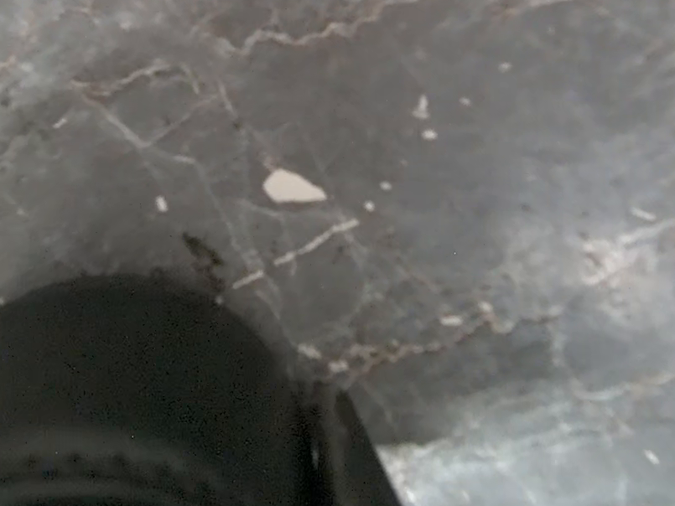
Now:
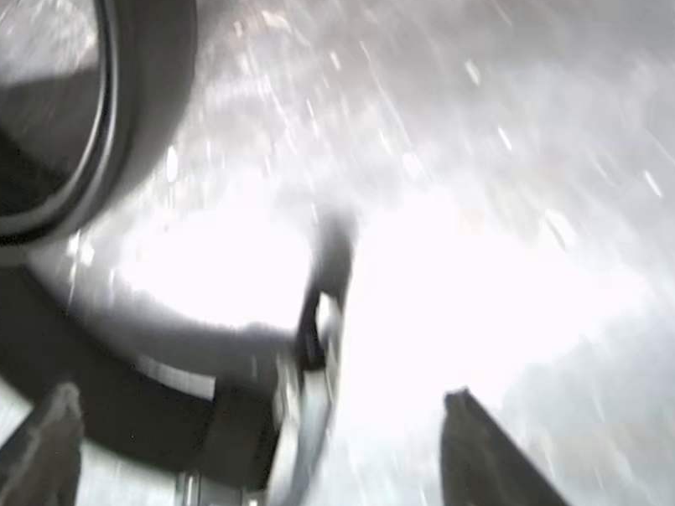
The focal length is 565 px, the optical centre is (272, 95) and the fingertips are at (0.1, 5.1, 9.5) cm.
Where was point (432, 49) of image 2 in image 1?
[530, 504]
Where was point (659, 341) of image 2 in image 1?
out of view
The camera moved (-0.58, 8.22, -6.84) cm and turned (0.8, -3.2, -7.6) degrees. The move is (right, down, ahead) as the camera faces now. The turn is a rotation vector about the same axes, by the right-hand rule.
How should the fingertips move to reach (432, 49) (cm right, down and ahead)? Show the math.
In image 1: (530, 504)
Lens distortion: small
Without the rotation = (530, 504) rotated by (-0.8, 3.2, 7.6) degrees = (512, 561)
Disparity in y = 561 − 49 = 512 px
Pixels from centre = 561 − 95 = 466 px
Depth = (focal length × move down − pixels from centre × move ahead) ÷ disparity = (565 × 8.22 − 466 × (-6.84)) ÷ 512 = (4644.3 − (-3187.44)) ÷ 512 = 7831.74 ÷ 512 = 15.3 cm
Right of the camera = (x − centre x) × depth ÷ focal length = (432 − 272) × 15.3 ÷ 565 = 4.3 cm
Down from the camera = (y − centre y) × depth ÷ focal length = (49 − 95) × 15.3 ÷ 565 = -1.2 cm
From the fingertips = (right, down, depth) − fingertips = (4.3, -1.2, 15.3) − (0.1, 5.1, 9.5) = (4.2, -6.3, 5.8) cm
Would the fingertips close on that exact spot? no
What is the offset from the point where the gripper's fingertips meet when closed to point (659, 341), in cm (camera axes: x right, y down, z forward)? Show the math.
In image 1: out of view, so can't triangulate
Depth by eye ≈ 16.0 cm
Right of the camera ≈ 11.0 cm
Down from the camera ≈ 6.5 cm
From the fingertips = (right, down, depth) − fingertips = (11.0, 6.5, 16.0) − (0.1, 5.1, 9.5) = (10.9, 1.4, 6.5) cm
Would the fingertips close on that exact spot? no
